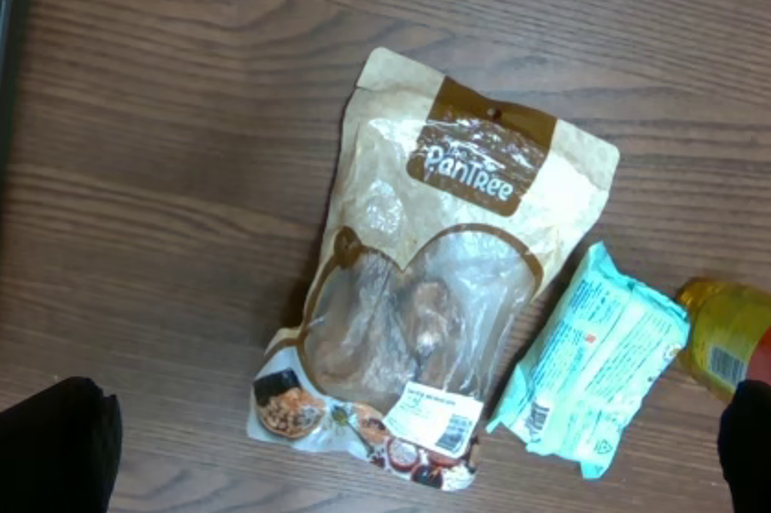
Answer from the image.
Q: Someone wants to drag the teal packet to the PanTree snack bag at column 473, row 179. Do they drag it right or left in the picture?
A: left
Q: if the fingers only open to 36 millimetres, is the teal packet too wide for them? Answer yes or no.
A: yes
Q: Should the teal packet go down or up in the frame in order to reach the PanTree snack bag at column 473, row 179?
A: up
